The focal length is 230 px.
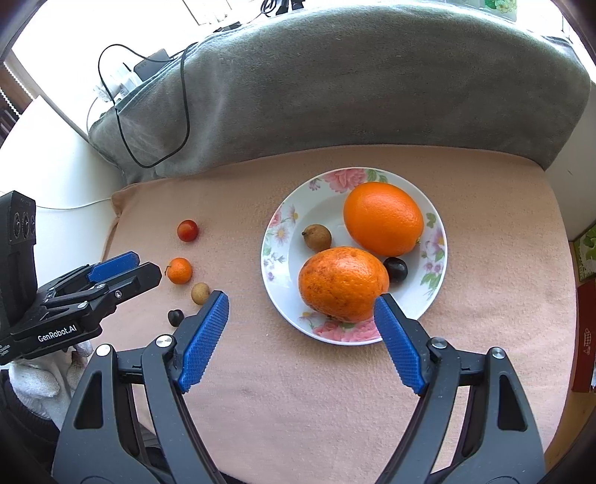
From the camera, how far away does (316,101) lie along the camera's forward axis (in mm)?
208

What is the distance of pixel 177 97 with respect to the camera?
0.723 ft

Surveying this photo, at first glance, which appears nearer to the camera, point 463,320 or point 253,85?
point 463,320

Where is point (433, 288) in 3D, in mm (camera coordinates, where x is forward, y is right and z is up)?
(164, 111, -44)

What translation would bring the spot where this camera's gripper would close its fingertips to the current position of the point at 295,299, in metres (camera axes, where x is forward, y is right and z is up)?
(0.078, -0.004, -0.023)

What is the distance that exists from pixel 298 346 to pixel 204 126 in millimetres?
290

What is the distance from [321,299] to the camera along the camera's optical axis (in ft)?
0.507

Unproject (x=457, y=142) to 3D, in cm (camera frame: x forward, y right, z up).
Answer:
(21.6, 19.4, 11.4)

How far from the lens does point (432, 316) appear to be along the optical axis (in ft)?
0.574

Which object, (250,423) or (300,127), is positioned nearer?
(250,423)

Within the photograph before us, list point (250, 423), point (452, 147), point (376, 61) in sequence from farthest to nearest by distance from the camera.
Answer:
1. point (452, 147)
2. point (250, 423)
3. point (376, 61)

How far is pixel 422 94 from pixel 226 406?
0.387 m

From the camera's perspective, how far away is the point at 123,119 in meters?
0.233

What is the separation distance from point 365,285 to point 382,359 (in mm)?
87

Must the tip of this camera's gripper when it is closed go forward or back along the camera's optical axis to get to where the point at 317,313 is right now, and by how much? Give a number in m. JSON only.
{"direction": "forward", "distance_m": 0.066}

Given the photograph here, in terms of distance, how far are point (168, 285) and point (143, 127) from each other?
237 mm

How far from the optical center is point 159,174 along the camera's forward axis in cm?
38.8

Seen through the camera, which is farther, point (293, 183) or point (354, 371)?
point (293, 183)

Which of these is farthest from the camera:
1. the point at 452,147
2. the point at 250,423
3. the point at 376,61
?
the point at 452,147

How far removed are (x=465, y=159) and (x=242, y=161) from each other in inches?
12.19

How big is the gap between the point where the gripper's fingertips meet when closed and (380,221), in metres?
0.090

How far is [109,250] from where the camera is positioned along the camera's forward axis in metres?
0.396

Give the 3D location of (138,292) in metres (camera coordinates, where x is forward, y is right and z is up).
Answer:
(0.124, -0.109, -0.039)

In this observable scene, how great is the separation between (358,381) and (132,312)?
35.5 cm

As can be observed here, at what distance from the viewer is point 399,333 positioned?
3.07 inches

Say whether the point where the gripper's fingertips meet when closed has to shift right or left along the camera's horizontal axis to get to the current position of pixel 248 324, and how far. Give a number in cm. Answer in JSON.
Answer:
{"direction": "left", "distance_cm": 5.5}

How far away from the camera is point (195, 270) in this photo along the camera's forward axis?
287 mm
